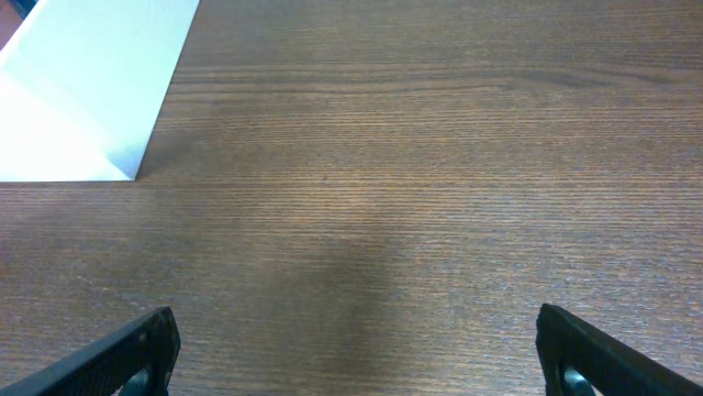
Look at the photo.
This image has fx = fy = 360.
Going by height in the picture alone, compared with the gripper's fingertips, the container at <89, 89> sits higher.
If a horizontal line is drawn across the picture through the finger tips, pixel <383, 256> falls above it.
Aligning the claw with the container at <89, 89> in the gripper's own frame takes 5.4in left and 1.8in up.
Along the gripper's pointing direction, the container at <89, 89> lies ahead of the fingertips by 4.7in.
